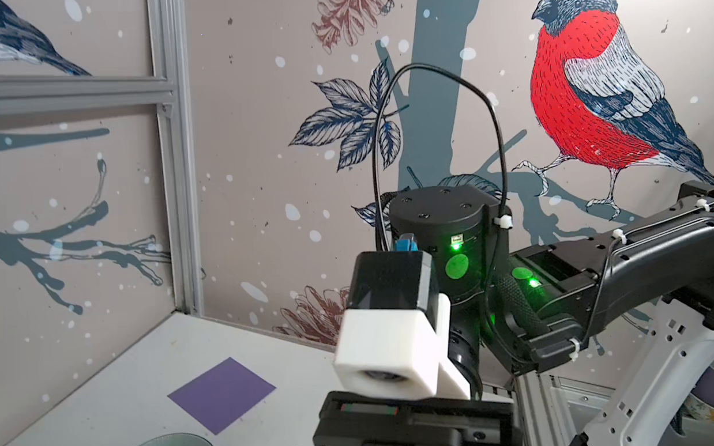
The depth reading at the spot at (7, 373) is 59.6 cm.
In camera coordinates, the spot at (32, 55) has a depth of 57.2 cm.
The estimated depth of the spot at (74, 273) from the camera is 68.5 cm.
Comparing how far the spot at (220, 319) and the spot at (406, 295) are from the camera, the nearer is the spot at (406, 295).
